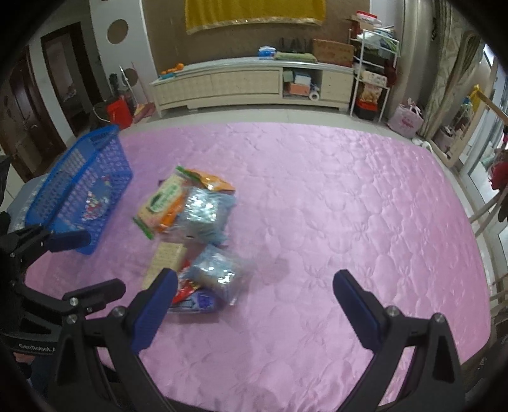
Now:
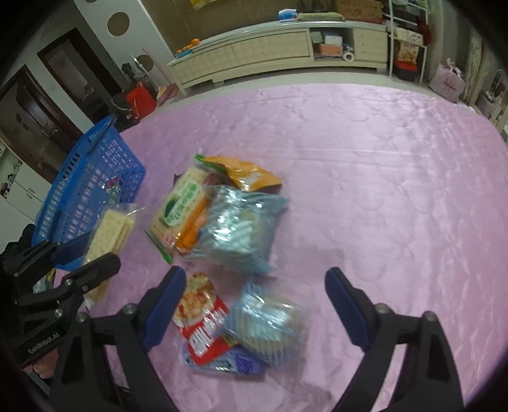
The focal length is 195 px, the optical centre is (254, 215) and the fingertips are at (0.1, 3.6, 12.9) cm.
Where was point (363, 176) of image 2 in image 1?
[293, 188]
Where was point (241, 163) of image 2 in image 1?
[209, 175]
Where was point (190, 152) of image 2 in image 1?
[172, 165]
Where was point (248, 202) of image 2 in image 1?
[211, 198]
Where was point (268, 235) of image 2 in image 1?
[223, 219]
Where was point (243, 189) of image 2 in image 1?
[209, 189]
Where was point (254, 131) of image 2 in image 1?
[220, 155]
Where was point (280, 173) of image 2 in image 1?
[235, 183]
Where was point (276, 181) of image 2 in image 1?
[231, 188]
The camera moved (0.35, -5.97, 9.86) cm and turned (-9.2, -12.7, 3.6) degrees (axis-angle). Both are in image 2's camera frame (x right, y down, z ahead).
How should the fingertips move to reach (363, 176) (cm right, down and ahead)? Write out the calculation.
Match in image 1: (293, 188)
Lens distortion: too large to triangulate
Depth by eye ≈ 19.8 cm
Right of the camera ≈ 12.7 cm
Down from the camera ≈ -4.6 cm
From the fingertips = (right, down, depth) - fingertips = (12.7, -4.6, 19.8) - (0.1, 3.6, 12.9) = (12.6, -8.2, 6.9) cm
Would closing now pinch that exact spot? no
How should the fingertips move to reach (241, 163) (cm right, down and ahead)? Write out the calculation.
Match in image 1: (209, 175)
Lens distortion: small
Corrected for the turn = (209, 175) rotated by (9.2, 12.7, -3.6) degrees = (249, 144)
Parallax in y = 144 - 163 = -19 px
Pixels from centre = 144 - 215 = -71 px
Depth = (focal length · move down - pixels from centre · move ahead) / parallax = (195 · (-5.97) - (-71) · 9.86) / (-19) = (-1164.15 - (-700.06)) / (-19) = -464.09 / (-19) = 24.4 cm
Right of the camera ≈ -1.8 cm
Down from the camera ≈ -6.7 cm
From the fingertips = (right, down, depth) - fingertips = (-1.8, -6.7, 24.4) - (0.1, 3.6, 12.9) = (-1.9, -10.3, 11.5) cm
Would closing now pinch that exact spot? no
